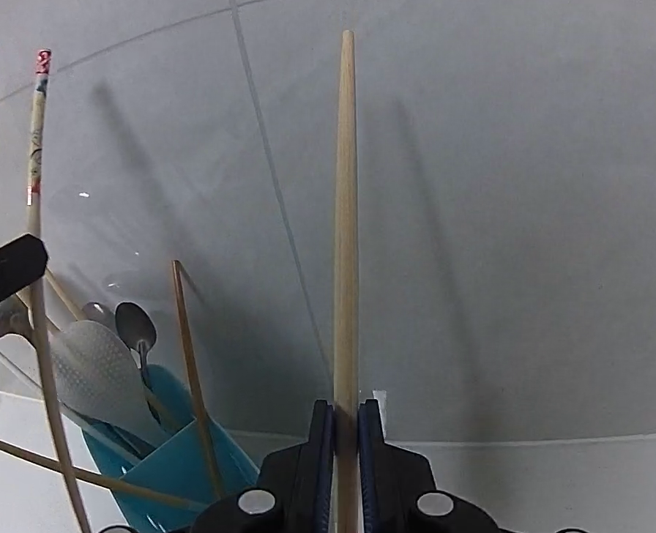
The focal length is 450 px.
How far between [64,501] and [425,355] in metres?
0.387

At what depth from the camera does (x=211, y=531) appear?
66 millimetres

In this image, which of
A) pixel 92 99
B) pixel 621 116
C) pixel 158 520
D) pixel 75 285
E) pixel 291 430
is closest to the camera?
pixel 621 116

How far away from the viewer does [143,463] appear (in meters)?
0.245

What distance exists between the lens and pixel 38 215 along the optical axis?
173 millimetres

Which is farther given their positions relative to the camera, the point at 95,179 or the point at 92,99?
the point at 95,179

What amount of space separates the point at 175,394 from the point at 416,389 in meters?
0.172

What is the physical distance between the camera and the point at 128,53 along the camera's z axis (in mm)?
196

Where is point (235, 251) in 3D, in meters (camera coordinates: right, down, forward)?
(-0.055, -0.009, 0.265)

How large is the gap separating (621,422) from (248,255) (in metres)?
0.319

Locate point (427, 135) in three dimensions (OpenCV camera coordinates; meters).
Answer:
(0.045, -0.061, 0.199)

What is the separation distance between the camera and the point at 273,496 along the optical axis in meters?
0.077

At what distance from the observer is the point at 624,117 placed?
169mm

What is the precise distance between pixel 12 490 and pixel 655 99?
0.644 meters

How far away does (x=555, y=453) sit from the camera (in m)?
0.321

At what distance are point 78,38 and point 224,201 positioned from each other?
12.8 centimetres

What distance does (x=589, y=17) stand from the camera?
5.77 inches

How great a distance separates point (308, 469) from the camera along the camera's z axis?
9.0 centimetres

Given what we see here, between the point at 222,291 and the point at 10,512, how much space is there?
1.249ft

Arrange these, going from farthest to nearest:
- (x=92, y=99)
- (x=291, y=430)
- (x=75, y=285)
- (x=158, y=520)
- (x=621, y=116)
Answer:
(x=291, y=430) > (x=75, y=285) > (x=158, y=520) > (x=92, y=99) > (x=621, y=116)

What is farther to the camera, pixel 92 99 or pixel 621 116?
pixel 92 99

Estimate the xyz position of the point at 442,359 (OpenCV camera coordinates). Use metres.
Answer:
(0.076, 0.061, 0.289)

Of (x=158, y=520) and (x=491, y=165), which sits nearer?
(x=491, y=165)
